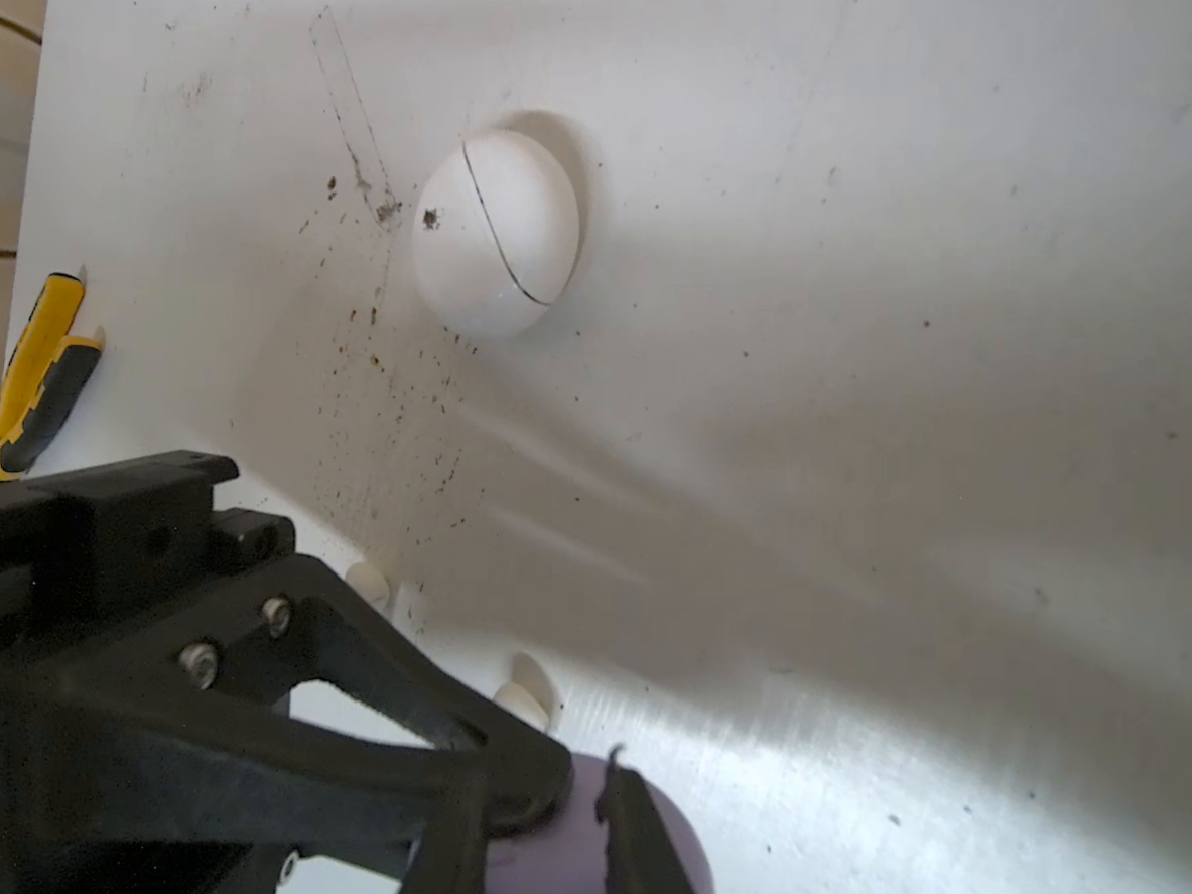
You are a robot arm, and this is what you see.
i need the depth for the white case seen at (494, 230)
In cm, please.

16.5 centimeters, roughly.

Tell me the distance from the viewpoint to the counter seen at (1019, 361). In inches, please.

Estimated at 4.7 inches.

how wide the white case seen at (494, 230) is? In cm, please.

My estimate is 4.8 centimeters.

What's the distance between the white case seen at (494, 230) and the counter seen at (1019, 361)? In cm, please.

Best guess: 11.1 centimeters.

